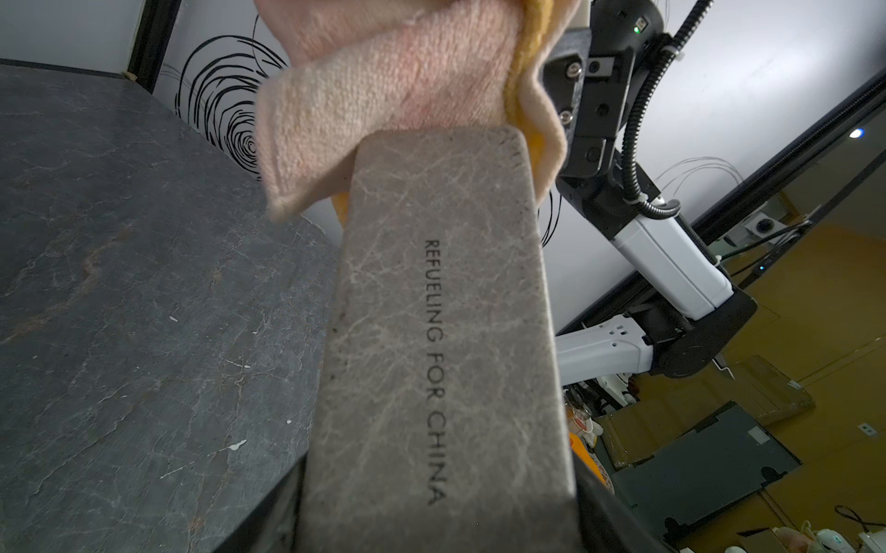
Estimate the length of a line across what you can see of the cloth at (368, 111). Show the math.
Physical span ≈ 10.4 cm
Opposite edges: (256, 111), (554, 111)
Apparent span = 554 - 256 = 298 px
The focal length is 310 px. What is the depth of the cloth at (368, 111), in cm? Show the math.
Depth = focal length * physical span / apparent span = 310 * 10.4 / 298 = 10.8 cm
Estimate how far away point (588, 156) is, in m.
0.182
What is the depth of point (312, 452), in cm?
7.8
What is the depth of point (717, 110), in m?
0.547
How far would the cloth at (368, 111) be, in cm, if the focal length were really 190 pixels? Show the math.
Depth = focal length * physical span / apparent span = 190 * 10.4 / 298 = 6.6 cm
